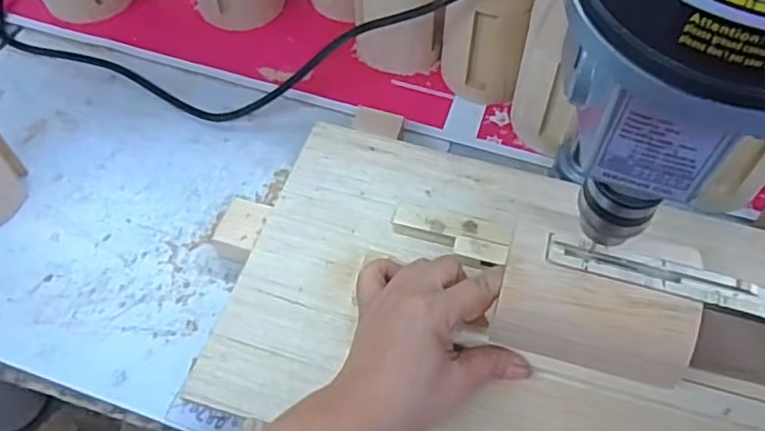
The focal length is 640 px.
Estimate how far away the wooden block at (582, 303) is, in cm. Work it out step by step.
Edge pixels: (504, 272), (700, 326)
Physical size: about 10.8 cm
Size in the image = sqrt((700 - 504)^2 + (326 - 272)^2) = 203 px
Depth = focal length * physical size / size in the image = 640 * 10.8 / 203 = 34.0 cm
